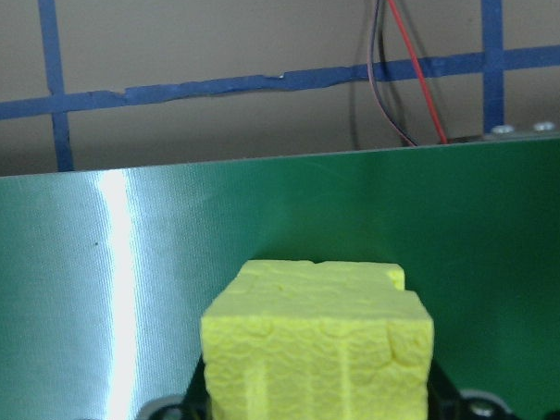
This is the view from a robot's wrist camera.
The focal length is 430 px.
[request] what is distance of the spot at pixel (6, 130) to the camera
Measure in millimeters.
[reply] 254 millimeters
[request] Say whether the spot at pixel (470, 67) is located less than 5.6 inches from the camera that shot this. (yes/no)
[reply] No
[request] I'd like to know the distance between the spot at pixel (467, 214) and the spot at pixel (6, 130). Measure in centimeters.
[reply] 25.6 centimeters
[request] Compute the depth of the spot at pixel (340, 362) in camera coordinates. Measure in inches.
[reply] 4.5 inches
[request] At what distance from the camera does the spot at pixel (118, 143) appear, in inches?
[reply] 9.7 inches
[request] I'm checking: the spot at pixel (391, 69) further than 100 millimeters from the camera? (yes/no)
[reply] Yes
